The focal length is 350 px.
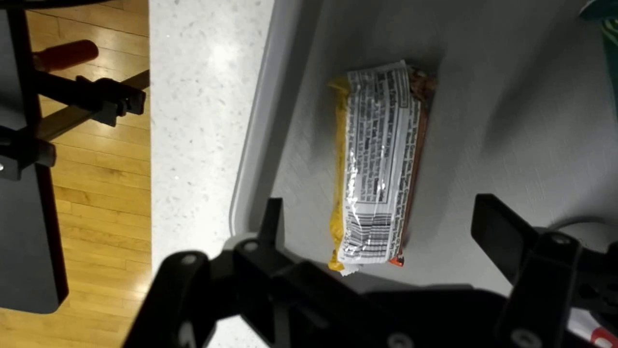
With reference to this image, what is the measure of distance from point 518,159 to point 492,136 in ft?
0.074

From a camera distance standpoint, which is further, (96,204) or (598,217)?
(96,204)

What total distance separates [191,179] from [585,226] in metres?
0.235

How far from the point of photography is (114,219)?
1331 mm

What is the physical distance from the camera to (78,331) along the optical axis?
65.10 inches

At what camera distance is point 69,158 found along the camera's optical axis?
3.984ft

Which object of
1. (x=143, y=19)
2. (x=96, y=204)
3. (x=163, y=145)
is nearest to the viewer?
(x=163, y=145)

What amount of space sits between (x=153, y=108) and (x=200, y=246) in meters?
0.097

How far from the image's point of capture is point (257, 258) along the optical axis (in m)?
0.106

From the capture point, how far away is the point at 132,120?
1.135 meters

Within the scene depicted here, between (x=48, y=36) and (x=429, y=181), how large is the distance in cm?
124.3

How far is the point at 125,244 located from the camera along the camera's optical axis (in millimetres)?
1387

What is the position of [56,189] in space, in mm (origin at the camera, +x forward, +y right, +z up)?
(1279, -927, -72)

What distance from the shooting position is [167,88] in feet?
0.616

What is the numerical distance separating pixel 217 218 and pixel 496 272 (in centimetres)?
18.9

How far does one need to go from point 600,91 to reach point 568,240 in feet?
0.365

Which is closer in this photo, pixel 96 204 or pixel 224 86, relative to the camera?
pixel 224 86

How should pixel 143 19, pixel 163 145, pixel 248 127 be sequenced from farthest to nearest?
pixel 143 19 → pixel 163 145 → pixel 248 127

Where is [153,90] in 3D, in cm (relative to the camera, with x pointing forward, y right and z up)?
(18.8, -8.5, 4.2)

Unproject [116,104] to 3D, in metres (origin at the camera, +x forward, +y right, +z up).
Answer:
(0.291, -0.162, 0.054)

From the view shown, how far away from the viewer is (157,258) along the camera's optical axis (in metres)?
0.245

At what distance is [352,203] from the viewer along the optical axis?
0.184 m

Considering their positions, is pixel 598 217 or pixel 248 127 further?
pixel 598 217
